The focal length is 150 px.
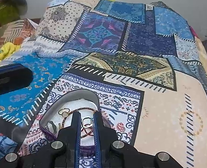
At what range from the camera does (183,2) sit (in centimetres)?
109.7

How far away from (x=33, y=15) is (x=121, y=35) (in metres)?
1.483

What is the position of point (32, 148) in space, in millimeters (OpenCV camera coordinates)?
(-106, 101, 191)

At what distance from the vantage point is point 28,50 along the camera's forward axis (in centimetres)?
49.8

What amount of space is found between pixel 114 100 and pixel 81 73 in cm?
9.1

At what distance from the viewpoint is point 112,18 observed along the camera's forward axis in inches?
22.96

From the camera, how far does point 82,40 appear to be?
0.516 m

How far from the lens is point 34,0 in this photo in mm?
1353

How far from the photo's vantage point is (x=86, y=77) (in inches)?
11.70

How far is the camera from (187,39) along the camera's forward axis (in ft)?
1.739

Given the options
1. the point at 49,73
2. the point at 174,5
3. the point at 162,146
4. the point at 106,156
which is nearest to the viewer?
the point at 106,156

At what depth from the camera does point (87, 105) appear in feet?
0.751

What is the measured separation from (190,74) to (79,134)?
1.175ft

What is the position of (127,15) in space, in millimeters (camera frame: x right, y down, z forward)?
(125, -329, 655)

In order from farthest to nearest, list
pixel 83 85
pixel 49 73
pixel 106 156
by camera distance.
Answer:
1. pixel 49 73
2. pixel 83 85
3. pixel 106 156

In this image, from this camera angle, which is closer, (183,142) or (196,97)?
(183,142)

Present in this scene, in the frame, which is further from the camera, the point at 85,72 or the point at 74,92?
the point at 85,72

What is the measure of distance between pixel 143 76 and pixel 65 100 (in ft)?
0.571

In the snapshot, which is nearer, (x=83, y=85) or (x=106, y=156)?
(x=106, y=156)

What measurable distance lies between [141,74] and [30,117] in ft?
0.773

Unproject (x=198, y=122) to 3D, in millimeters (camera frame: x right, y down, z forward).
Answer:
(182, 72, 229)

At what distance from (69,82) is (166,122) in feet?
0.646

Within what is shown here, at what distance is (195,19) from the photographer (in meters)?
1.180
